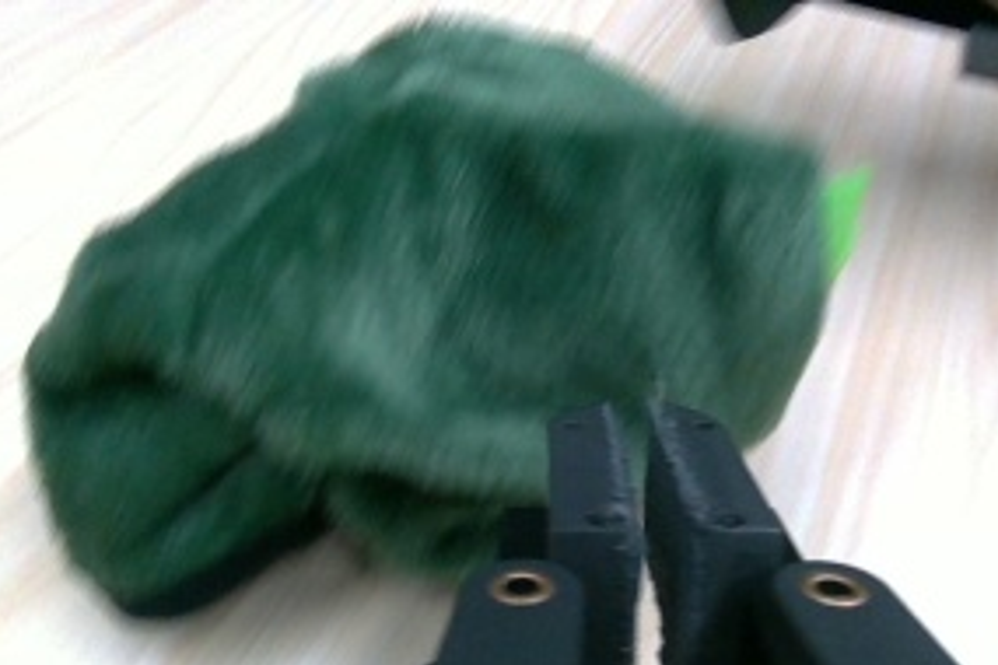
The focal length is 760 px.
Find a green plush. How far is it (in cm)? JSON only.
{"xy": [495, 246], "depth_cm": 14.5}
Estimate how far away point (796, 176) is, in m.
0.138
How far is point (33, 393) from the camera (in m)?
0.152
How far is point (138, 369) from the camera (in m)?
0.144
